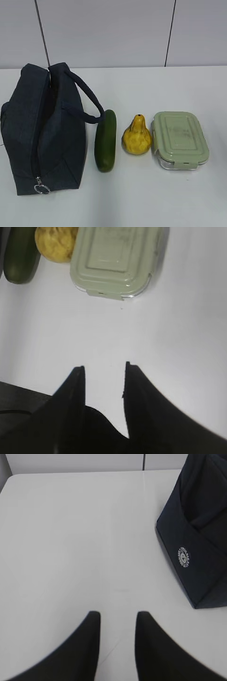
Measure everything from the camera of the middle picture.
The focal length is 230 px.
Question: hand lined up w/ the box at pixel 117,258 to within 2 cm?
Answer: no

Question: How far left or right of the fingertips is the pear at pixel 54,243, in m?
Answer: Should be 0.060 m to the left.

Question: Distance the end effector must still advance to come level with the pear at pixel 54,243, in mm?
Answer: 227 mm forward.

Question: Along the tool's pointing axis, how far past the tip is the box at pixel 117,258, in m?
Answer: About 0.180 m.

